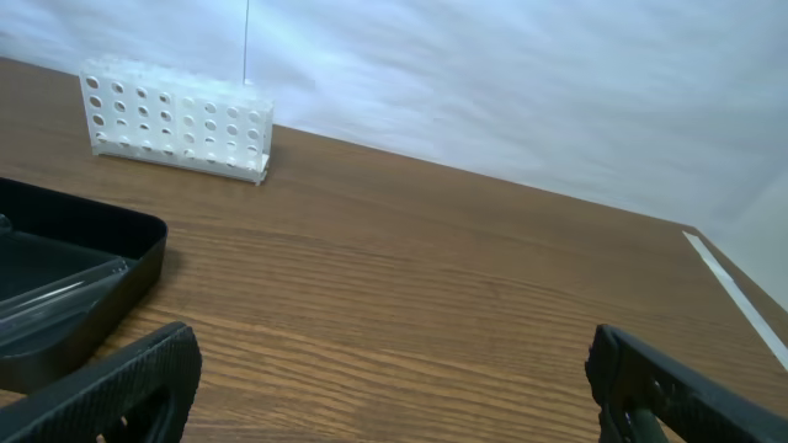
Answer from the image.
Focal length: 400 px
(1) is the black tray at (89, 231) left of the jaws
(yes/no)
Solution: yes
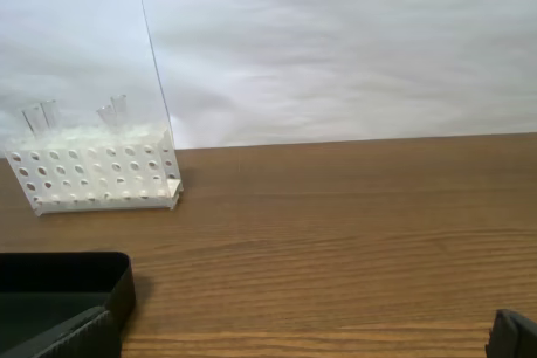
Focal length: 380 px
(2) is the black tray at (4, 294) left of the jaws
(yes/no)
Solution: yes
